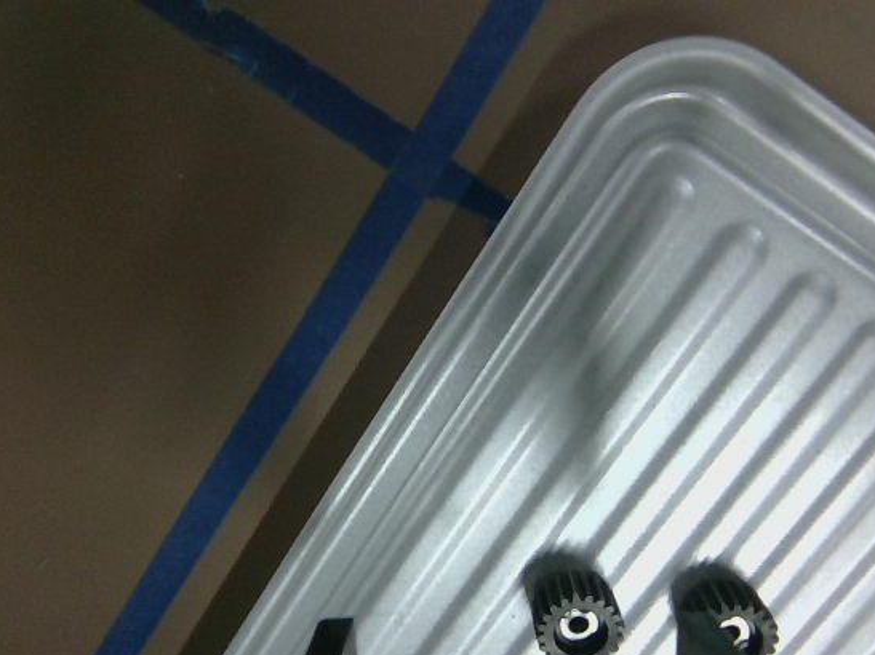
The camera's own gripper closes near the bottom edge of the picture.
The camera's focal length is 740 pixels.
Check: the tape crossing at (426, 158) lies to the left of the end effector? Yes.
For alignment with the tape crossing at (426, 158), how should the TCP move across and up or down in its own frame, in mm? Aligning the claw with the tape crossing at (426, 158) in gripper coordinates takes 19 millimeters left and 106 millimeters up.
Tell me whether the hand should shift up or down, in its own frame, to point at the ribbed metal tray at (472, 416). In gripper coordinates, pointing straight at the ribbed metal tray at (472, 416) requires the gripper to move up.
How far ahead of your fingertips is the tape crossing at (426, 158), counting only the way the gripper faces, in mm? Something like 16 millimeters.
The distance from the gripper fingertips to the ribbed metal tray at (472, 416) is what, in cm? The ribbed metal tray at (472, 416) is 5.3 centimeters away.
